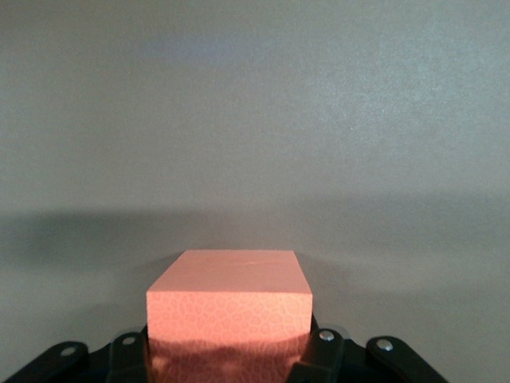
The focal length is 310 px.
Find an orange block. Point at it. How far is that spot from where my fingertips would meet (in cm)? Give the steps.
Where the fingertips would meet: at (236, 305), depth: about 16.4 cm
Orange block: at (229, 311), depth: about 10.8 cm
Ahead = object depth - fingertip depth = 10.8 - 16.4 = -5.6 cm
Right of the fingertips: about 0.1 cm
Down from the fingertips: about -1.8 cm
Total distance = sqrt(ahead^2 + right^2 + down^2) = sqrt((-5.6)^2 + 0.1^2 + (-1.8)^2) = 5.9 cm
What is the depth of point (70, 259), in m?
0.17
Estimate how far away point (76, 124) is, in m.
0.16
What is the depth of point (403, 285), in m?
0.17
